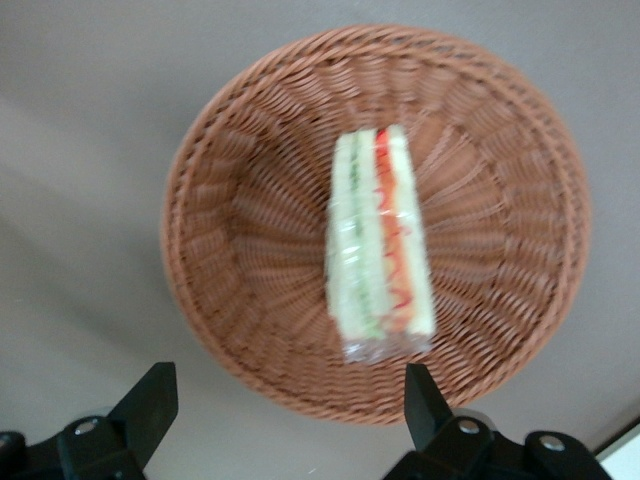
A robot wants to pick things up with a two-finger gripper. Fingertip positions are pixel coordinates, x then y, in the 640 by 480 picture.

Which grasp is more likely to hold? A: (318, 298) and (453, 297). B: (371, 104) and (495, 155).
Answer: A

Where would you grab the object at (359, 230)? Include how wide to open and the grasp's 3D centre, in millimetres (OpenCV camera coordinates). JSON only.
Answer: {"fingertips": [[320, 288], [450, 284]], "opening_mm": 72, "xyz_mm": [35, 23, 218]}

